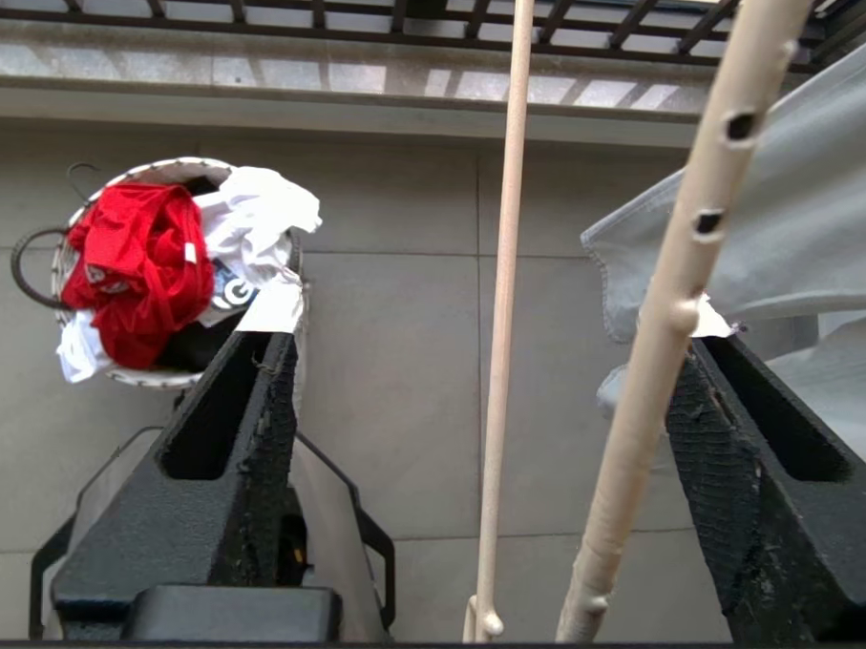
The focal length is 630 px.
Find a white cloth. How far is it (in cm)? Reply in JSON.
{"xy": [87, 361], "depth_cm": 91.6}
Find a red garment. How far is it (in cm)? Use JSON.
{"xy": [142, 275], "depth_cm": 84.8}
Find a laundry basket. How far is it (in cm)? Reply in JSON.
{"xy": [168, 172], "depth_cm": 94.7}
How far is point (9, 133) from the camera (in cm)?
123.0
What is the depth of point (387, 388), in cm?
129.5
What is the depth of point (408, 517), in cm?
129.2
